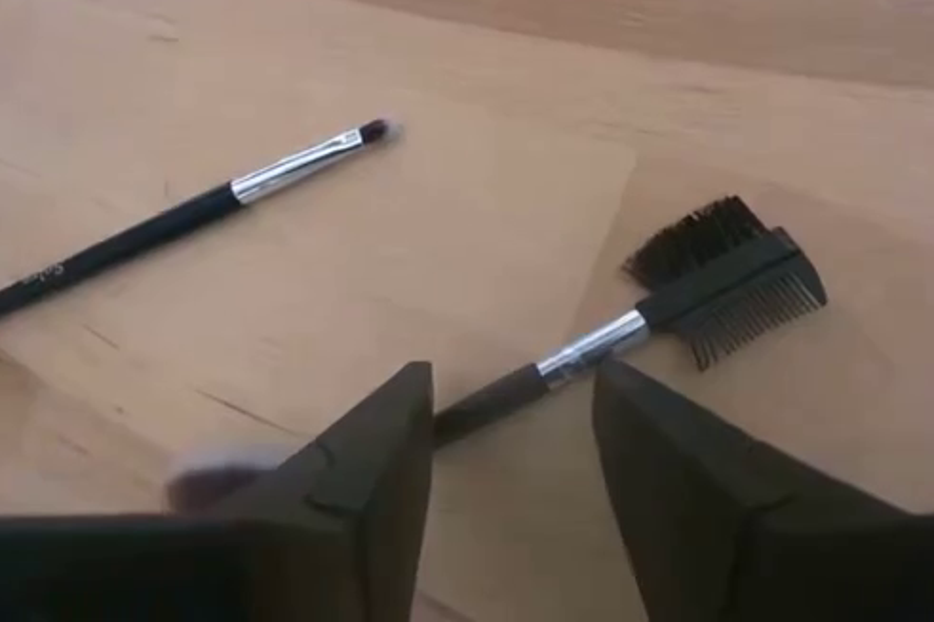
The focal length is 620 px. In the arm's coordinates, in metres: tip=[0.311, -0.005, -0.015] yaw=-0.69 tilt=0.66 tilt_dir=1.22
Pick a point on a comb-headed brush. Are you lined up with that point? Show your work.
Comb-headed brush: at (725, 280)
Where the gripper would land if lowered vertically: (524, 389)
Gap right in the image ~ 0.035 m
Gap up in the image ~ 0.019 m
Image right, in the arm's axes = (cos(yaw), sin(yaw)) = (cos(-0.69), sin(-0.69)) = (0.771, -0.637)
Image up, in the arm's axes = (-sin(yaw), cos(yaw)) = (0.637, 0.771)
Move = gap right * image right + gap up * image up = 0.035 * (0.771, -0.637) + 0.019 * (0.637, 0.771) = (0.039, -0.008) m
Target = tip + move = (0.311, -0.005) + (0.039, -0.008) = (0.350, -0.013) m
Length of the move = sqrt(0.039**2 + (-0.008)**2) = 0.040 m
Lined up (within 0.02 m)? 0.040 >= 0.02, so no
